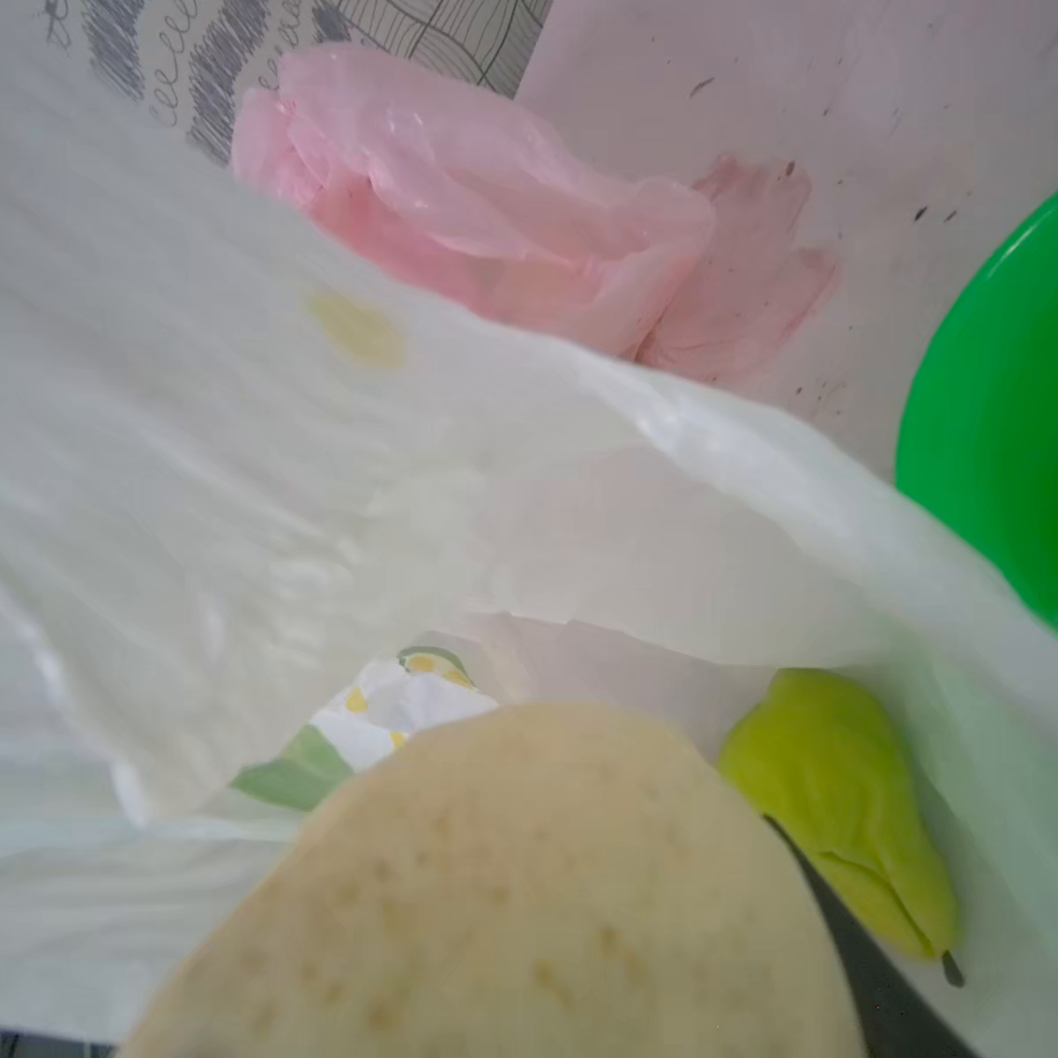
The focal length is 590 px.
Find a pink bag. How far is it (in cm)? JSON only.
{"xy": [430, 174], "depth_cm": 22.9}
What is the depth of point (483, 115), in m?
0.227
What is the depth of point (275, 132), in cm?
25.6
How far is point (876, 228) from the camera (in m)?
0.250
